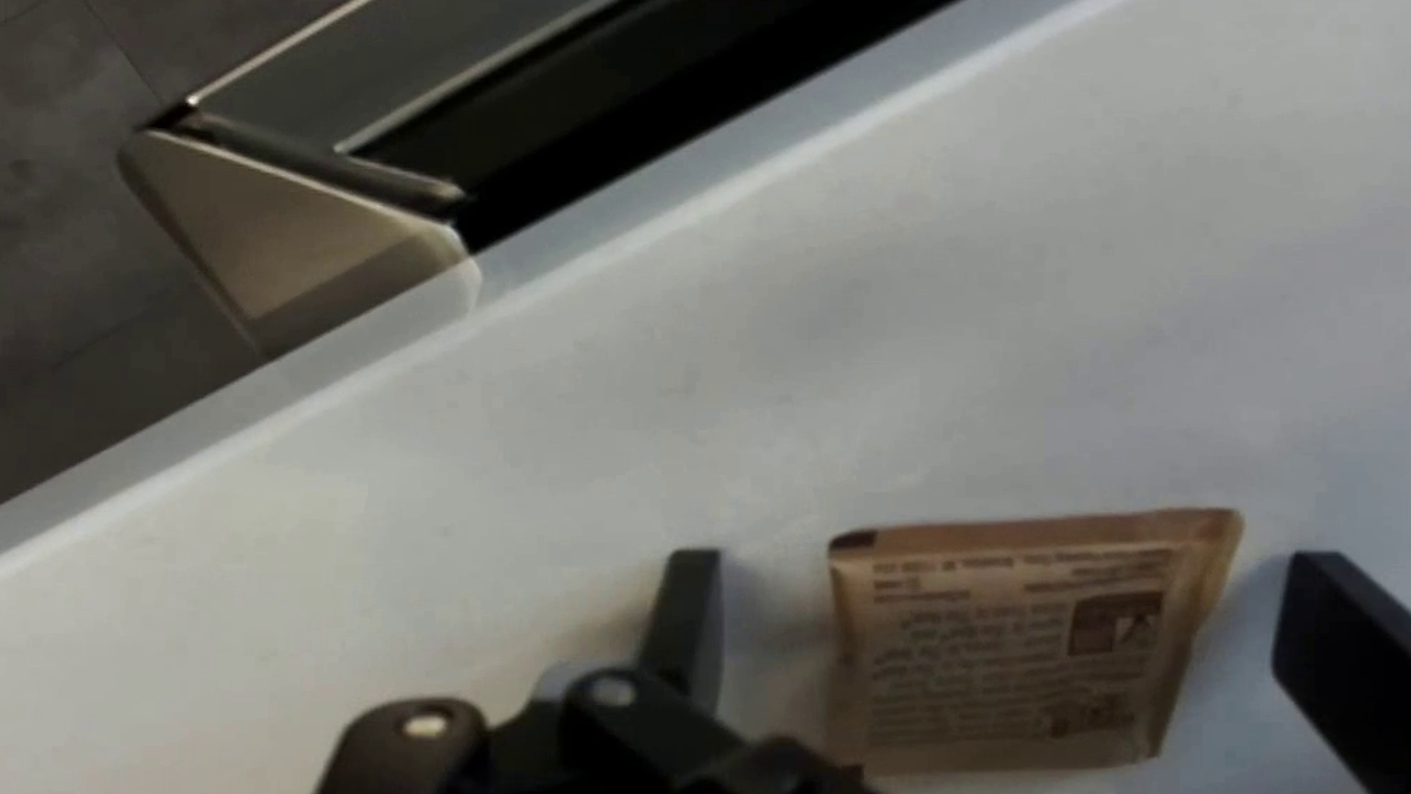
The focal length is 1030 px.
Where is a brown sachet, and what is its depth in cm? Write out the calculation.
Location: (1024, 640)
Edge pixels: (837, 652), (1195, 636)
Apparent span = √((1195 - 837)² + (652 - 636)²) = 358 px
True span ≈ 5.3 cm
Distance from the camera = focal length × true span / apparent span = 1030 × 5.3 / 358 = 15.2 cm
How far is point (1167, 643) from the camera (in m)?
0.154
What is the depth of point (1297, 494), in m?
0.156
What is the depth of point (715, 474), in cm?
14.9
